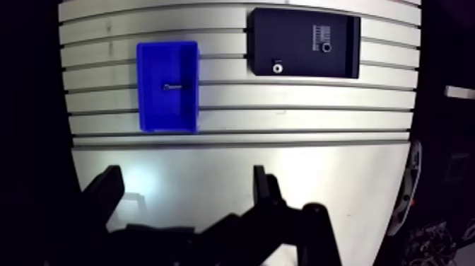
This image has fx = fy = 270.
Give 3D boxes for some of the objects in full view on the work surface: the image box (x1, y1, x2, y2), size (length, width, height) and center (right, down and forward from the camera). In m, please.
blue plastic bin: [136, 41, 199, 133], [0.165, 0.105, 0.073], [-0.119, -0.081, 0.471] m

